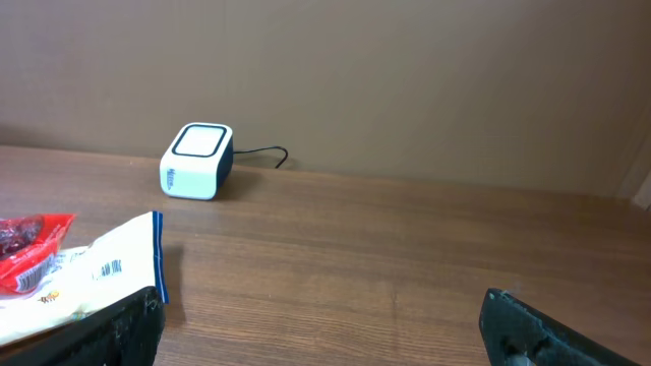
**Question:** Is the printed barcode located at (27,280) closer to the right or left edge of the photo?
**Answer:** left

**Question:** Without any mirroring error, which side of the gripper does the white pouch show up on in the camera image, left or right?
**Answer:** left

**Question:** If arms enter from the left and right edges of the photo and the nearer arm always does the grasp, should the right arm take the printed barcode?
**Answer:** no

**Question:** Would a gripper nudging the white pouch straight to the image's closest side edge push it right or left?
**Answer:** left

